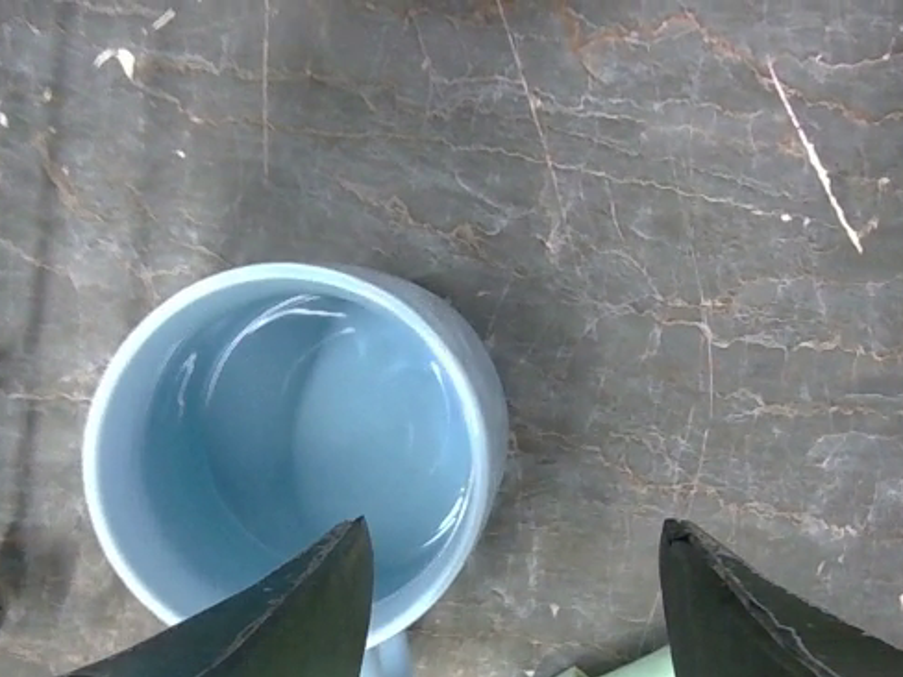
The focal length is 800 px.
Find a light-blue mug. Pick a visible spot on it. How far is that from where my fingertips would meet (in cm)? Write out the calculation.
Where the fingertips would meet: at (514, 536), depth ≈ 15.0 cm
Light-blue mug: at (300, 398), depth ≈ 25.5 cm
Forward = object depth − fingertip depth = 25.5 − 15.0 = 10.5 cm
Right of the fingertips ≈ -6.9 cm
Down from the fingertips ≈ -3.2 cm
Straight-line distance = √(forward² + right² + down²) = √(10.5² + (-6.9)² + (-3.2)²) = 13.0 cm
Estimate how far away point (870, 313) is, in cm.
26.6
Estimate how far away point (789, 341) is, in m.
0.27
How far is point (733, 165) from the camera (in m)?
0.26
